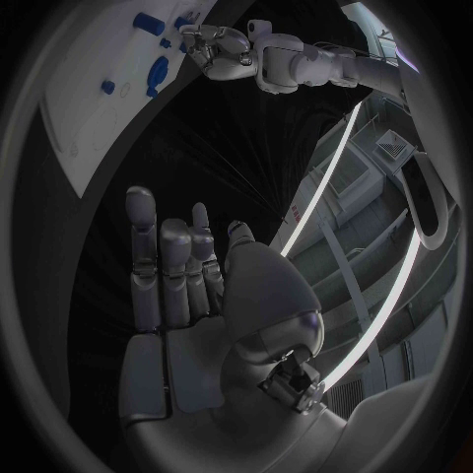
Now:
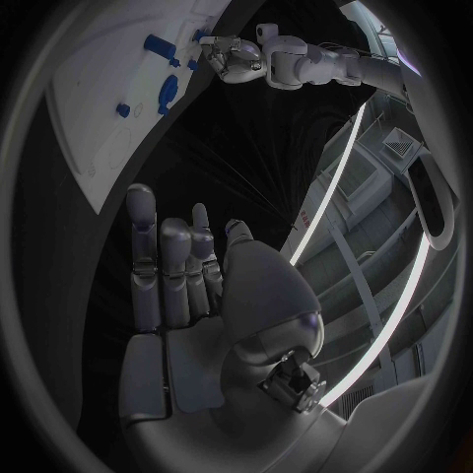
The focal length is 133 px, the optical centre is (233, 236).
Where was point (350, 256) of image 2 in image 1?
[339, 252]
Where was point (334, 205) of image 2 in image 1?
[325, 201]
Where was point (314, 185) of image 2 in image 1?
[306, 181]
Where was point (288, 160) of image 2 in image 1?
[280, 153]
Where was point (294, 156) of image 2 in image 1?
[286, 149]
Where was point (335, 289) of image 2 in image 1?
[324, 283]
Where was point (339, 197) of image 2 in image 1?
[330, 194]
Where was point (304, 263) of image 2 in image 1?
[293, 257]
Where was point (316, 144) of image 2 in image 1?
[309, 139]
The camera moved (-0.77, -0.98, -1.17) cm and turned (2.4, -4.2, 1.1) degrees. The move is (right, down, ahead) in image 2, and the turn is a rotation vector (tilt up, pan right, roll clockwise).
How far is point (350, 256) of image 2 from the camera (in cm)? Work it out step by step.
In image 1: (339, 252)
Lens distortion: too large to triangulate
Estimated depth ~ 138.6 cm
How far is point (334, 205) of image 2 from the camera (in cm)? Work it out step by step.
In image 1: (325, 201)
Lens distortion: too large to triangulate
Estimated depth ~ 189.4 cm
